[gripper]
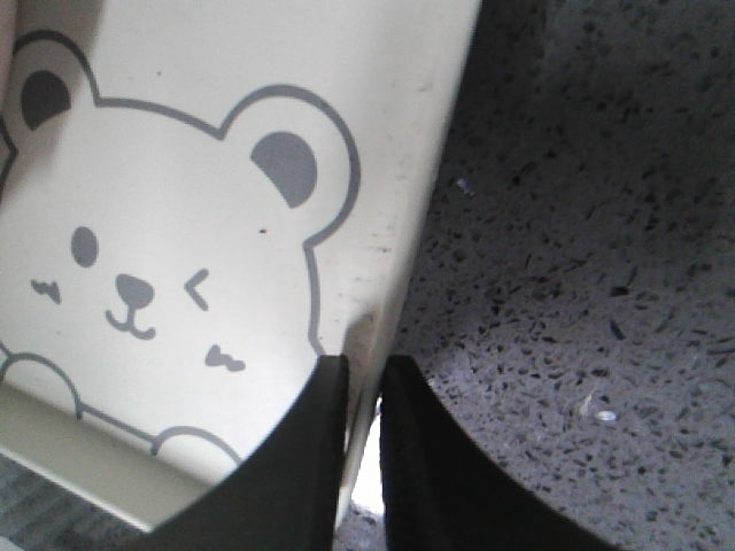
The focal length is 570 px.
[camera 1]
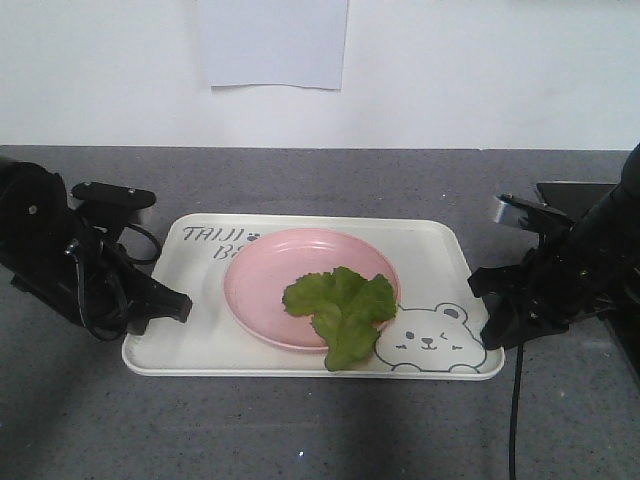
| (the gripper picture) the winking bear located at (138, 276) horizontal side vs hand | left |
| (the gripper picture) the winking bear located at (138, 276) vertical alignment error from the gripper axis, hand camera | up 1 centimetre |
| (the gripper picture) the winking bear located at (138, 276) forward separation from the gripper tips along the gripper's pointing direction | 5 centimetres |
